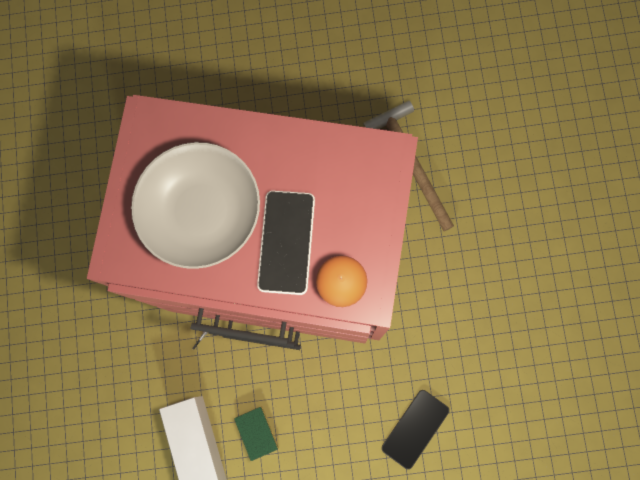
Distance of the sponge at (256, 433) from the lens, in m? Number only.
1.4

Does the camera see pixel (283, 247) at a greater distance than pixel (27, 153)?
no

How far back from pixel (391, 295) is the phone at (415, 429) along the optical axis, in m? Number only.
0.4

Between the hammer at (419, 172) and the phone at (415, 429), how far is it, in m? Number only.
0.5

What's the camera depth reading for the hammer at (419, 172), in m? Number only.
1.5

